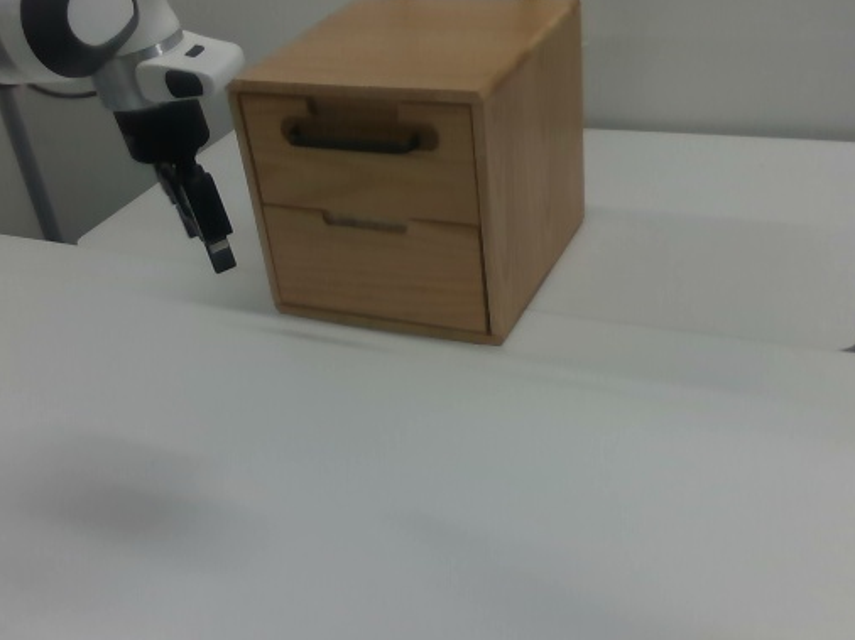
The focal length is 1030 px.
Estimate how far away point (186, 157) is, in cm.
91.5
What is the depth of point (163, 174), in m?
0.960
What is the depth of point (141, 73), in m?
0.855
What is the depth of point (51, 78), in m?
0.781
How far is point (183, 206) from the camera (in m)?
0.938
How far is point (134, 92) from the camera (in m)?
0.867
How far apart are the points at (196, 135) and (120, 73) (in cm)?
8.9
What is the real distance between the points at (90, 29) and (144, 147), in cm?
15.0
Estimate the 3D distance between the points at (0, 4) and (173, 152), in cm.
20.1
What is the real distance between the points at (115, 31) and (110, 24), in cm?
0.6
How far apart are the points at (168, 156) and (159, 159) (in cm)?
0.8
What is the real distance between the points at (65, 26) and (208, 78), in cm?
13.0
